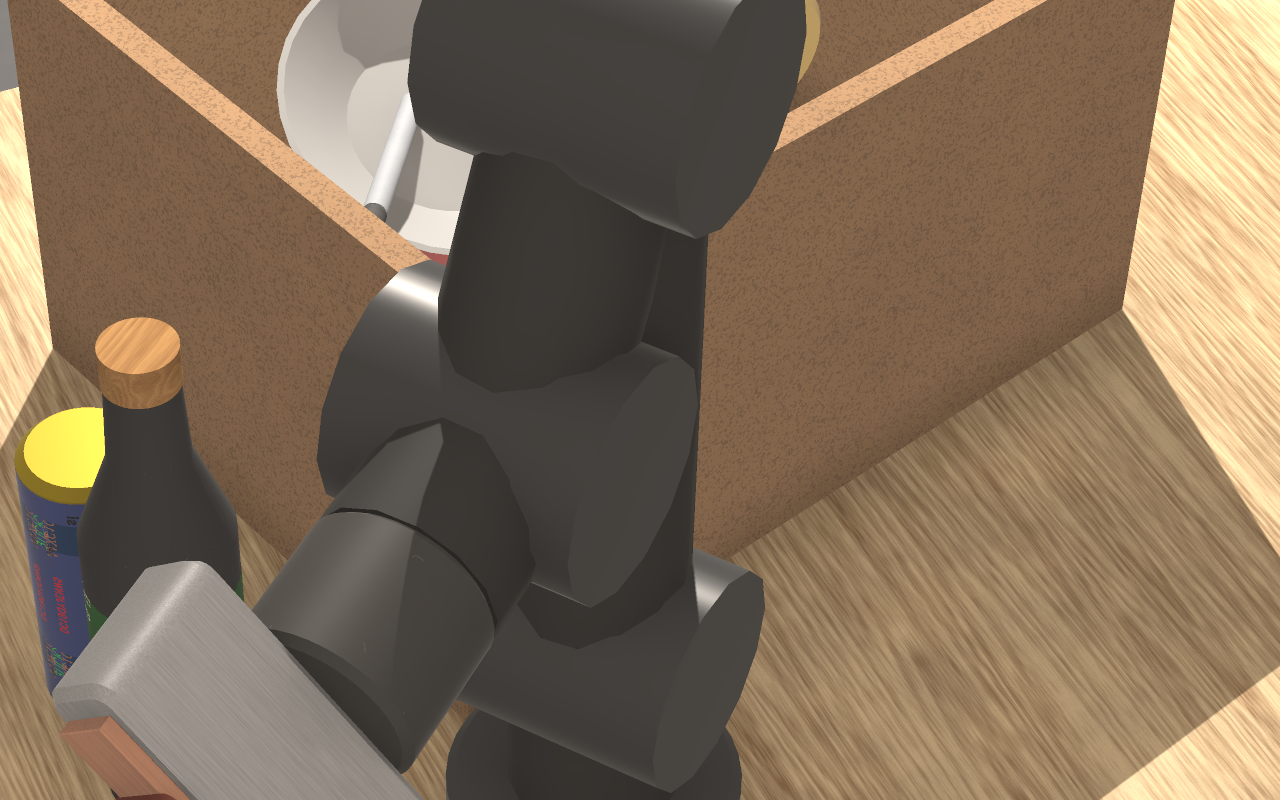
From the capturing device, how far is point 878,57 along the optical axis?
1.567 meters

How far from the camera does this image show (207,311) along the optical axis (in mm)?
1347

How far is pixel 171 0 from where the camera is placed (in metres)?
1.405

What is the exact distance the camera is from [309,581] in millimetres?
1010

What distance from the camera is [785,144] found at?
1265mm

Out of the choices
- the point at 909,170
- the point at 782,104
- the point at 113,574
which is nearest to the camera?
the point at 782,104

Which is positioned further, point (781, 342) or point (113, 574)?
point (781, 342)

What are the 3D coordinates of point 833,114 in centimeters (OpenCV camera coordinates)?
(7.6, -11.3, 128.0)

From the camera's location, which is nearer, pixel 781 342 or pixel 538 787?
pixel 538 787

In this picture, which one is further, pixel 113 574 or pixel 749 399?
pixel 749 399

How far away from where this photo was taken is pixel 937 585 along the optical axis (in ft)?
4.587

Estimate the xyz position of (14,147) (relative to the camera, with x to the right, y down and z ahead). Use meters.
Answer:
(-0.308, -0.124, 1.600)

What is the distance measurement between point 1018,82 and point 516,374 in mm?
392

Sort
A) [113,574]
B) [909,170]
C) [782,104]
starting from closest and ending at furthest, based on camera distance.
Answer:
[782,104]
[113,574]
[909,170]

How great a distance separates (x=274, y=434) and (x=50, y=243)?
16.4 centimetres

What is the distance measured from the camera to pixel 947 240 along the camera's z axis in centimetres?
138.9

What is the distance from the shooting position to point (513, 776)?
125.9 cm

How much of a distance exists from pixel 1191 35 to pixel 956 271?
13.74 inches

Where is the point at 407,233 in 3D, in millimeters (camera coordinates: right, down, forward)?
(-98, -70, 1362)

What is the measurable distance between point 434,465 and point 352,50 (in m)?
0.414

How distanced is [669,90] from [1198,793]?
474mm

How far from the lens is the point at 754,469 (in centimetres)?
138.1

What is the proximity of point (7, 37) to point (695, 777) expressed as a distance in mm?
2080
